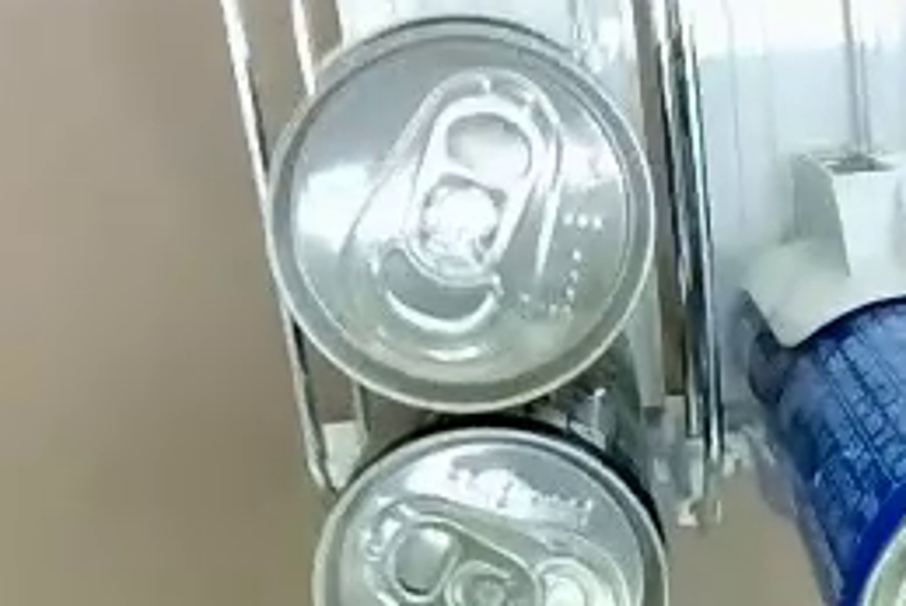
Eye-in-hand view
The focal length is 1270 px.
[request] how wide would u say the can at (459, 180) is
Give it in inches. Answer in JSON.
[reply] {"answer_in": 2.0}
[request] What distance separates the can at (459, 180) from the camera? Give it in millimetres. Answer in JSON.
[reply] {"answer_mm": 161}
